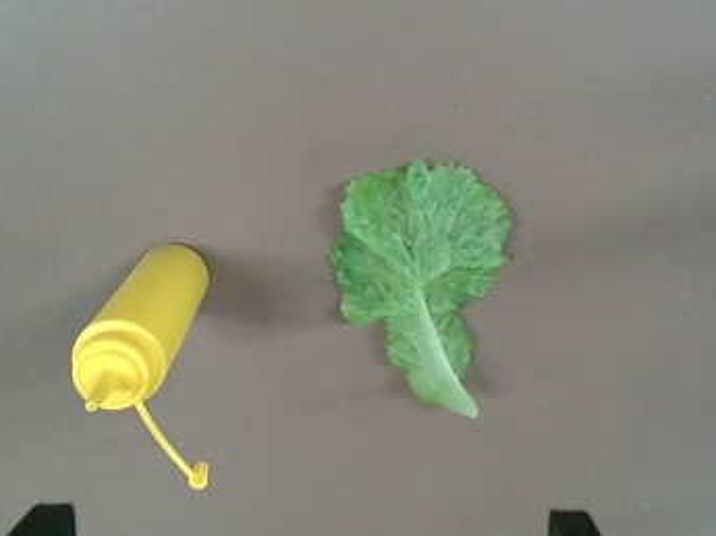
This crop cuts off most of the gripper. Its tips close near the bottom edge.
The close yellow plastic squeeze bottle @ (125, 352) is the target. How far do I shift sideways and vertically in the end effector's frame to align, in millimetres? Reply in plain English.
The sideways and vertical offset from the gripper's axis to the close yellow plastic squeeze bottle @ (125, 352) is 104 mm to the left and 20 mm down.

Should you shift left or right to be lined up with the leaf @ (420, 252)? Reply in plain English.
Horizontally, the leaf @ (420, 252) is offset from the gripper to the right.

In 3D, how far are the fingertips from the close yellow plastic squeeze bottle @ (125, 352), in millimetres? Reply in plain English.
The close yellow plastic squeeze bottle @ (125, 352) is located 241 mm from the end effector's fingertips.

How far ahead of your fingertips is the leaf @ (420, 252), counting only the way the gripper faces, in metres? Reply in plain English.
The forward offset of the leaf @ (420, 252) from the gripper's fingertips along the approach axis is 0.353 m.

